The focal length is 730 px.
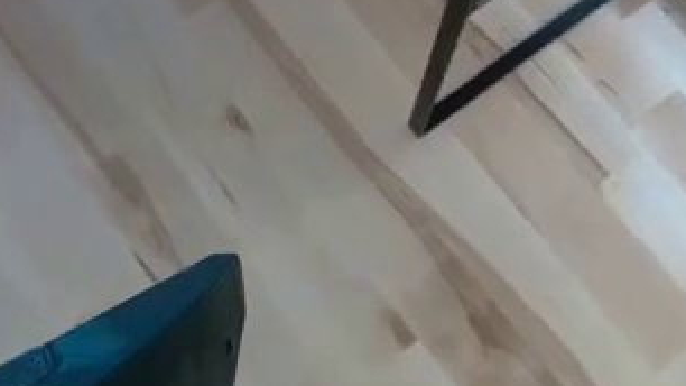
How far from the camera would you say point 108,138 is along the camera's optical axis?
40.9cm

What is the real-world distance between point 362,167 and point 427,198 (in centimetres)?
4.0

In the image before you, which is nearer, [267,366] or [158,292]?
[158,292]

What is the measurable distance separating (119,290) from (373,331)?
0.129m

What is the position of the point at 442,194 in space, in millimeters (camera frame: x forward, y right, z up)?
(404, 56, 0)

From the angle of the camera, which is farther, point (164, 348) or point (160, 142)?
point (160, 142)

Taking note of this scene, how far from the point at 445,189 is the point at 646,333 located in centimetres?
13.5

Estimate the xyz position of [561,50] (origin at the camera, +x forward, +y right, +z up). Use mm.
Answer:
(431, 133, 87)

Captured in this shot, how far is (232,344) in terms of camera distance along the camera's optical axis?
0.105 m

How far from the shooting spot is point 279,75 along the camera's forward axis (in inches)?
16.61

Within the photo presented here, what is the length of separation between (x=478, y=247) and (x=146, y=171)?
0.596 ft

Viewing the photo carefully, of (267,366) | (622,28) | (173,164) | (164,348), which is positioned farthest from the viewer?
(622,28)

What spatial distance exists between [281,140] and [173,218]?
7.0 centimetres

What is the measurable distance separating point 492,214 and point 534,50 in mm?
106

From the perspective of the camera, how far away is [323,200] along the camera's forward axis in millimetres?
402

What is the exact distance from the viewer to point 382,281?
39.0cm

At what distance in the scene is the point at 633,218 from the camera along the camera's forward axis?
15.79 inches

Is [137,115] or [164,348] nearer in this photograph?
[164,348]

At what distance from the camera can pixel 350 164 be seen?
408 mm

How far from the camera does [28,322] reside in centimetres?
38.2

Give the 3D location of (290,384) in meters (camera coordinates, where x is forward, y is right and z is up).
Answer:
(0.375, -0.025, -0.095)

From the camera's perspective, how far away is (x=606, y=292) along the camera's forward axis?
0.389 m

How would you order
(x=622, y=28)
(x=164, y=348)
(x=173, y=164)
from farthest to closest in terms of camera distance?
(x=622, y=28), (x=173, y=164), (x=164, y=348)
